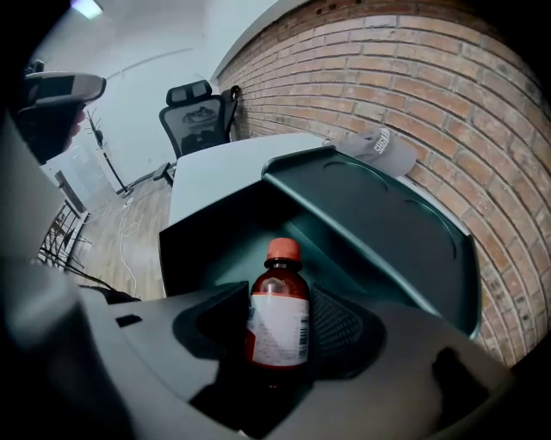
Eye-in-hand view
the small bottle at (277, 301) depth (from camera) (centimetres) ... 7.8
farther one between the open box at (379, 215) and the spot at pixel (311, 100) ... spot at pixel (311, 100)
depth reading for the spot at pixel (342, 216) (centimetres) ... 9.7
camera depth of the spot at pixel (221, 111) (centimetres) ... 83.3
